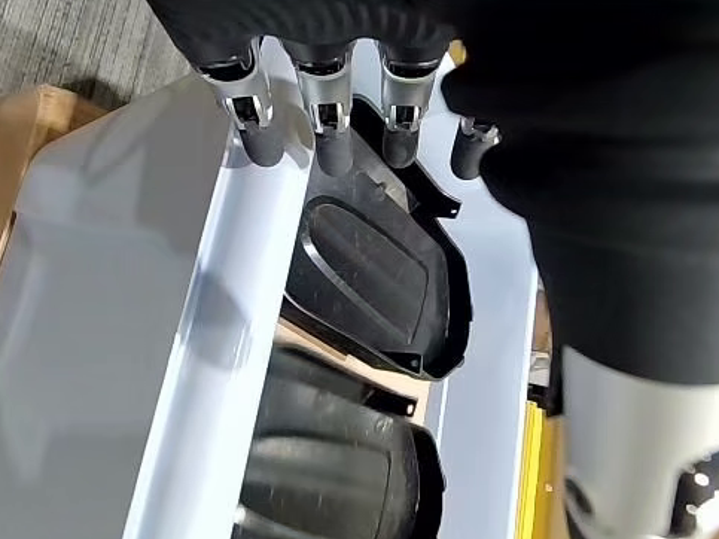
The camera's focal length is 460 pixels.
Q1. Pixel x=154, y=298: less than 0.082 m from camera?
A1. no

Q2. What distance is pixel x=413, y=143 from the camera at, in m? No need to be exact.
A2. Estimated at 0.16 m.

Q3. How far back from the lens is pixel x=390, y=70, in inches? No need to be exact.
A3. Depth: 5 in.

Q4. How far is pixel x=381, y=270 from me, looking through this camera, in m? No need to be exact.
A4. I'd say 0.36 m.

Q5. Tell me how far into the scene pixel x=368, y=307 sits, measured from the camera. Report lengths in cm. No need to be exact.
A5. The camera is 35 cm from pixel x=368, y=307.

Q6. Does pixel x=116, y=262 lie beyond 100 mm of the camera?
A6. yes

